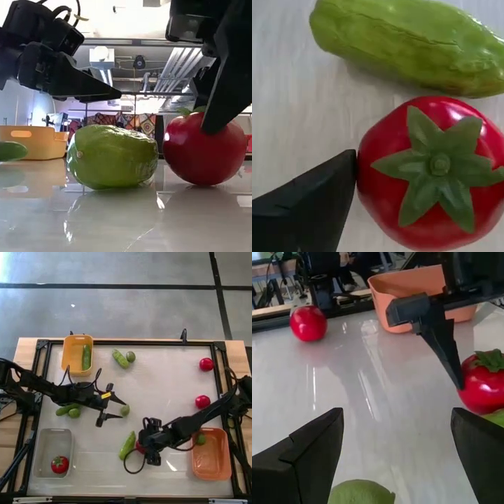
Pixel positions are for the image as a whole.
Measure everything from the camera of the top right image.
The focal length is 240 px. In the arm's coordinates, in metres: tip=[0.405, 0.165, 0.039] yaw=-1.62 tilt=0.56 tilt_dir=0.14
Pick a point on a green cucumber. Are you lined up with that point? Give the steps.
Green cucumber: at (421, 43)
Going straight down, the gripper lands at: (437, 159)
Error right in the image ≈ -0.007 m
Error up in the image ≈ 0.056 m
Image right, in the arm's axes = (cos(yaw), sin(yaw)) = (cos(-1.62), sin(-1.62)) = (-0.049, -0.999)
Image up, in the arm's axes = (-sin(yaw), cos(yaw)) = (0.999, -0.049)
Move = error right × image right + error up × image up = -0.007 × (-0.049, -0.999) + 0.056 × (0.999, -0.049) = (0.056, 0.004) m
New position = tip + move = (0.405, 0.165) + (0.056, 0.004) = (0.461, 0.169) m
Distance to move = √(0.056² + 0.004²) = 0.056 m
Lined up (within 0.02 m)? 0.056 ≥ 0.02, so no
